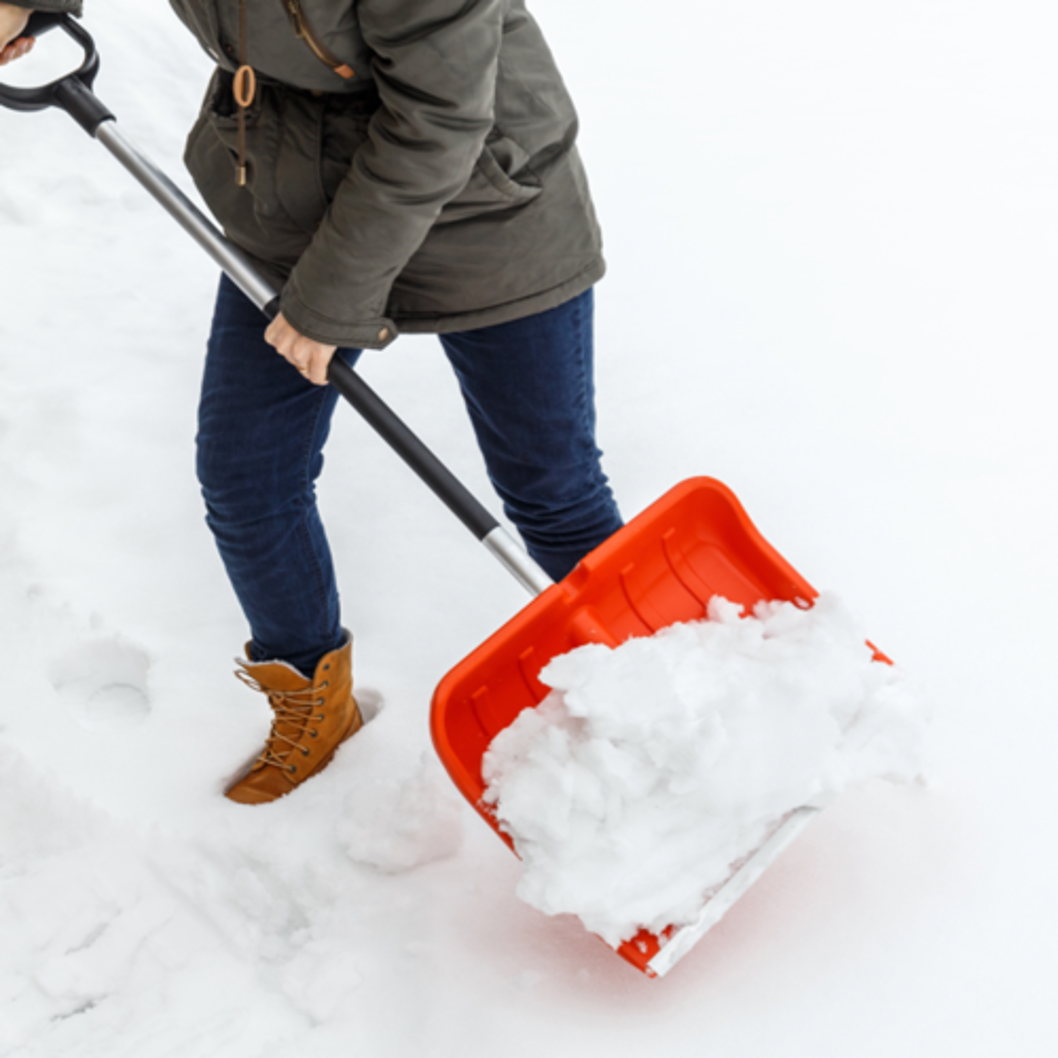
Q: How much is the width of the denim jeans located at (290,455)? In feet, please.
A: Around 1.5 ft
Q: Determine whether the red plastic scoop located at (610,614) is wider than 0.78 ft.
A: Yes
